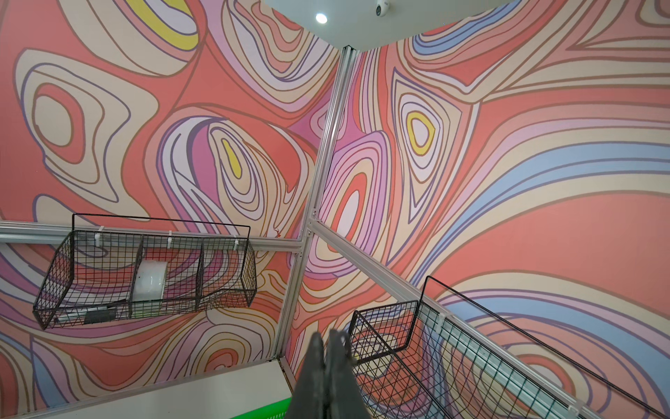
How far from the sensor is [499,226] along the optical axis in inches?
14.26

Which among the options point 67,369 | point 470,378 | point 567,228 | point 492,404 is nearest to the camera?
point 567,228

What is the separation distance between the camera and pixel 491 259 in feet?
1.198

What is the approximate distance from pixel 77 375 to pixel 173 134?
597 mm

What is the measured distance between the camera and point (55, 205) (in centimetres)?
47.3

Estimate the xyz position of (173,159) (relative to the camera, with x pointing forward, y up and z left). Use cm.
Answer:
(55.4, 10.9, 34.9)

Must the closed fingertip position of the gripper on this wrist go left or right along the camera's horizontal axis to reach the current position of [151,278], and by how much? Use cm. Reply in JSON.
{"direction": "left", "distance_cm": 34.0}

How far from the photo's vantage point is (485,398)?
347mm

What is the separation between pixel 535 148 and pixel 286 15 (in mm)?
614

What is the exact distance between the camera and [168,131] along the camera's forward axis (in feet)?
1.756

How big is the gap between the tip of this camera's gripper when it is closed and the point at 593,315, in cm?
37.3

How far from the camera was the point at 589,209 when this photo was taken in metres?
0.288

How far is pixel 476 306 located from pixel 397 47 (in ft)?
1.821

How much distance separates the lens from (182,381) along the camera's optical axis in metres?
0.661

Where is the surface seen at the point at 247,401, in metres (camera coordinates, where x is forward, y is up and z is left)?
(0.635, -0.490, 0.201)

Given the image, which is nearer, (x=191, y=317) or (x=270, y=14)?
(x=270, y=14)

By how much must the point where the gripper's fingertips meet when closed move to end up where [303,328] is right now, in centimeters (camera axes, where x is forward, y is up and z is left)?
(66.8, -31.6, 5.9)

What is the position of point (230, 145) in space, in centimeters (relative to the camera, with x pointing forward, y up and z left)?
(60.7, 15.4, 23.7)

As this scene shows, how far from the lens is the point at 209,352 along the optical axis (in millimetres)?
727

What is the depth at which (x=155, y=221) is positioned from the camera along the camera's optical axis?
564 millimetres

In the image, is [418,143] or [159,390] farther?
[159,390]

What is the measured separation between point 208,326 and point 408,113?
0.774m

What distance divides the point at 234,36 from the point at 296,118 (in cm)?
22.9

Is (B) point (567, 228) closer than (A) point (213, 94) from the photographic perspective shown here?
Yes

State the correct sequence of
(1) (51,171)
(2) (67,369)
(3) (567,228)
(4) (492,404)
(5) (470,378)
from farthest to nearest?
(2) (67,369)
(1) (51,171)
(5) (470,378)
(4) (492,404)
(3) (567,228)

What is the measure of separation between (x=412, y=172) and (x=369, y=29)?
0.349 m

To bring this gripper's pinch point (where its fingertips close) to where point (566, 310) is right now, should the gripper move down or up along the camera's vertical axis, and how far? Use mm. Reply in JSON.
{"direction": "down", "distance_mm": 68}
